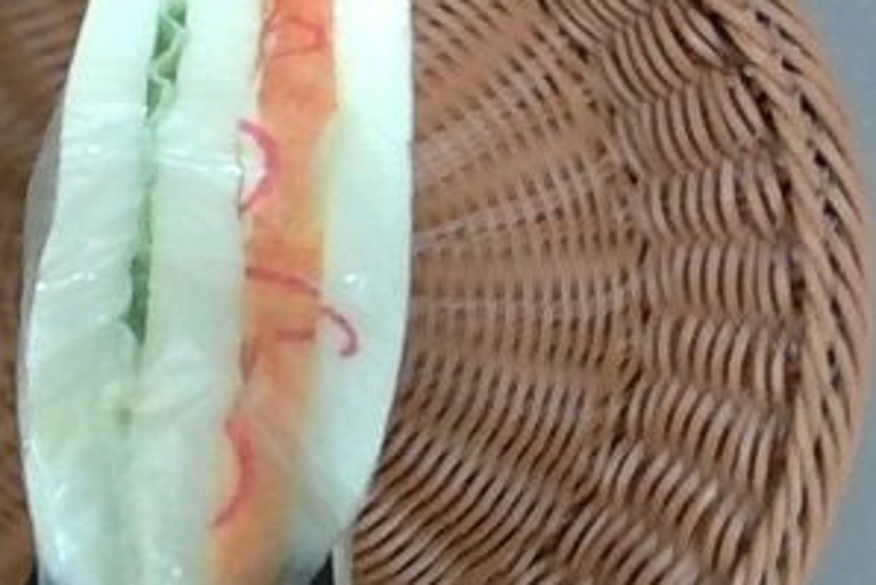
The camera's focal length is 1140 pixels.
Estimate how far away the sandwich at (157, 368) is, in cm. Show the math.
Physical span ~ 4.5 cm
Edge pixels: (18, 366), (395, 374)
Span in pixels = sqrt((395 - 18)**2 + (374 - 366)**2) = 377 px
Distance = focal length * physical span / span in pixels = 1140 * 4.5 / 377 = 13.6 cm
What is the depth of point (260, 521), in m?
0.130
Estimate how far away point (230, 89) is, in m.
0.147
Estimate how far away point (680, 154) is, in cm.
26.7
